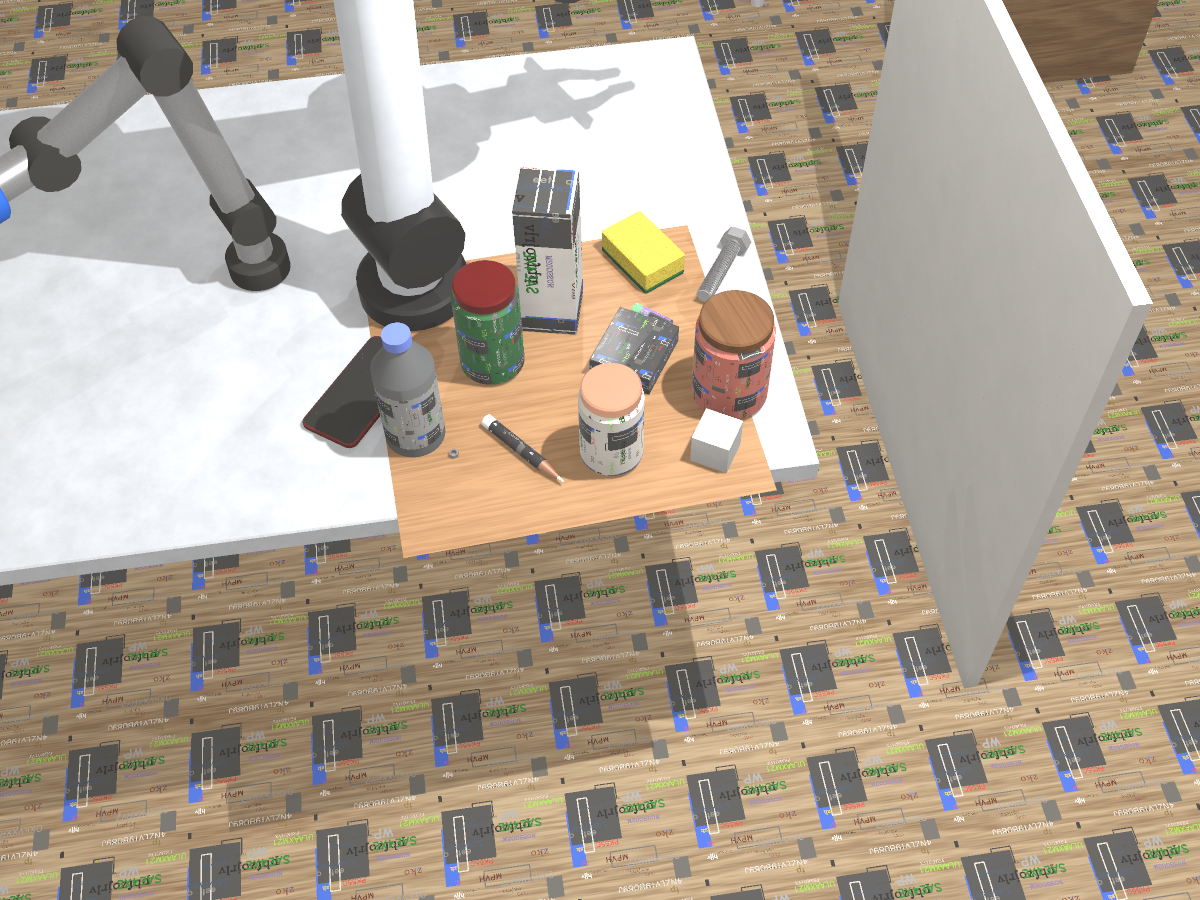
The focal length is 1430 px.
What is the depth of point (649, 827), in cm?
197.1
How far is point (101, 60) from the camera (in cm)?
292.5
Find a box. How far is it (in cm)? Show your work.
Position in the image: (548, 249)
Opposite edges: (516, 252), (581, 249)
Size in the image = √((581 - 516)² + (252 - 249)²) = 65 px
Real size ≈ 7.1 cm
Depth = focal length × real size / size in the image = 1430 × 7.1 / 65 = 156.2 cm
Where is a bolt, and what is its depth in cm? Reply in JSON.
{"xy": [729, 251], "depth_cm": 170.7}
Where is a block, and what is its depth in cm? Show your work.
Position in the image: (716, 440)
Opposite edges: (707, 465), (725, 415)
Size in the image = √((725 - 707)² + (465 - 415)²) = 53 px
Real size ≈ 5.7 cm
Depth = focal length × real size / size in the image = 1430 × 5.7 / 53 = 153.8 cm
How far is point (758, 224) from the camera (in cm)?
263.4
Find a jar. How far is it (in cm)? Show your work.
Position in the image: (611, 419)
Opposite edges: (579, 419), (643, 419)
Size in the image = 643 - 579 = 64 px
Real size ≈ 6.6 cm
Depth = focal length × real size / size in the image = 1430 × 6.6 / 64 = 147.5 cm
